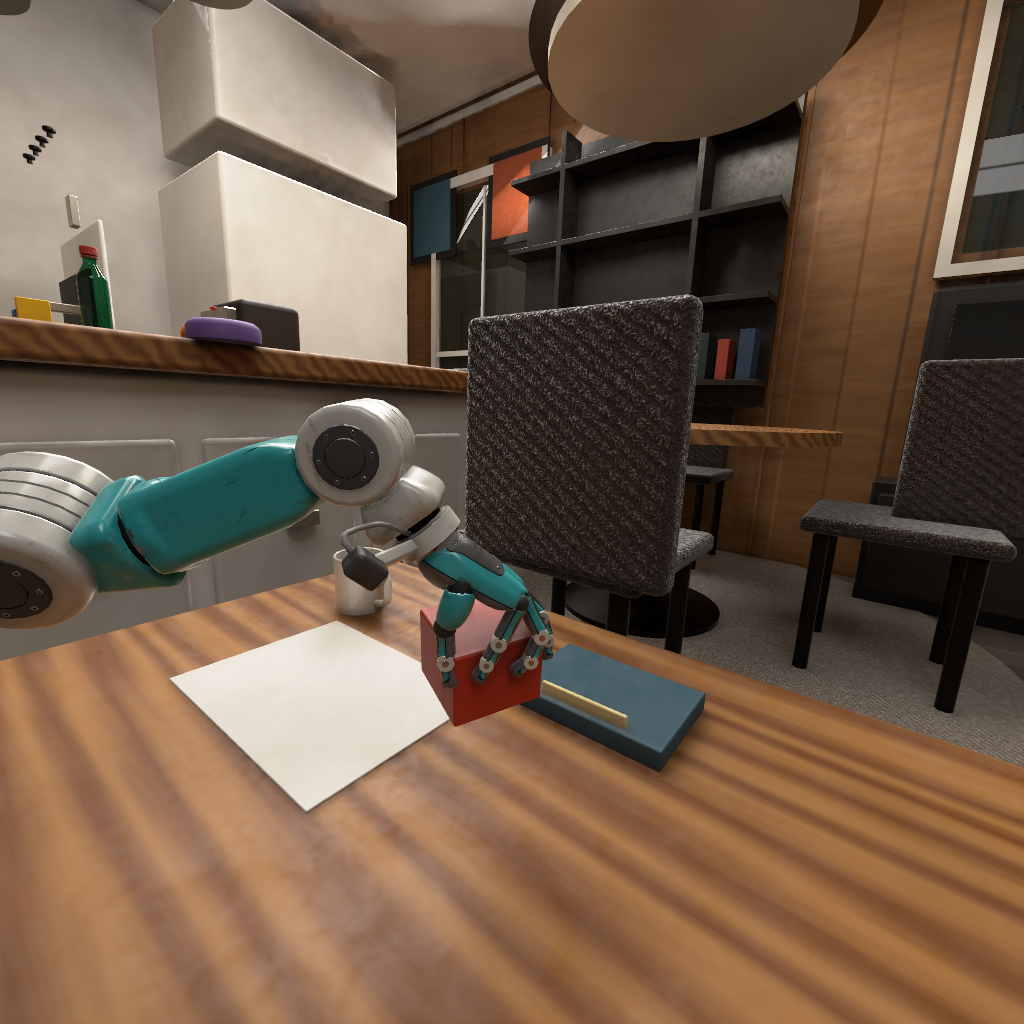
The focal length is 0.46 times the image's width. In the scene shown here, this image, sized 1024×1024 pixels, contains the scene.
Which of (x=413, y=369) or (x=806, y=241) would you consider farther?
(x=806, y=241)

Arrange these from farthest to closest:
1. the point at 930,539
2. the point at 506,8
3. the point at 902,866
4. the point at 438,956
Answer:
the point at 506,8
the point at 930,539
the point at 902,866
the point at 438,956

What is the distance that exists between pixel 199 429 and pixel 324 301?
2137mm

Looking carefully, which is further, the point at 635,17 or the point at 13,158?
the point at 13,158

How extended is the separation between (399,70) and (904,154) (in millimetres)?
3074

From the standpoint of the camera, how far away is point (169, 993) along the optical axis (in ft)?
0.90

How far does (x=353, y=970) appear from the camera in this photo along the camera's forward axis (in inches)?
11.35

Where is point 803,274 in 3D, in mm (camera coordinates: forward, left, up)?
(2520, -1489, 1213)

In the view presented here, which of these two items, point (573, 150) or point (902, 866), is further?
point (573, 150)

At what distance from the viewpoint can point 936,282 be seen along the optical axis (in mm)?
2218

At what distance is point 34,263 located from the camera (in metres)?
2.66

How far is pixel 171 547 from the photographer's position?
283mm

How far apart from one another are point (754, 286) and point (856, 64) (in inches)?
40.39

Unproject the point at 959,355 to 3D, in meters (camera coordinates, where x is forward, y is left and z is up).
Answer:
(1.991, -1.806, 0.632)

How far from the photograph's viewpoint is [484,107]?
3536 mm

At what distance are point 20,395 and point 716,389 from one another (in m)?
2.71

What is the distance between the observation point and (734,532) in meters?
2.90

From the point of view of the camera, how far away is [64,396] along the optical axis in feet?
3.21

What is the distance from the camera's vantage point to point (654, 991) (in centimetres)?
28.3

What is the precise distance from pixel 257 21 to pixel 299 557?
9.854 ft

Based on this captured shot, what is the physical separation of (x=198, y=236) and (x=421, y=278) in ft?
5.99

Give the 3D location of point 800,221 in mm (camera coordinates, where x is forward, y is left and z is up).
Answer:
(2497, -1460, 1470)

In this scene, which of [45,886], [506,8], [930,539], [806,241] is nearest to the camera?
[45,886]
